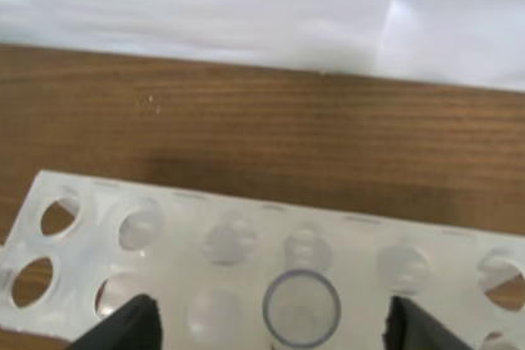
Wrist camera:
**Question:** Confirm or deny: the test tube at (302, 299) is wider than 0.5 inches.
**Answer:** yes

